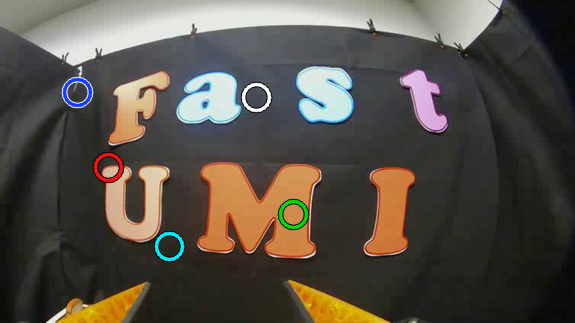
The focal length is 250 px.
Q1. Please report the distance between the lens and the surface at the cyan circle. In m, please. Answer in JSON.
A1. {"answer_m": 0.696}

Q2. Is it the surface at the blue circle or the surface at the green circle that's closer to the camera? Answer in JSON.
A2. {"answer": "surface at the green circle"}

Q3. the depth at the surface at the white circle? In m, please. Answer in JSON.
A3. {"answer_m": 0.802}

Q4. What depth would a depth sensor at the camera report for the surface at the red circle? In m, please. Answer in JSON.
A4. {"answer_m": 0.762}

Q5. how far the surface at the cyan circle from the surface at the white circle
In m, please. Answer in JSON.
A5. {"answer_m": 0.635}

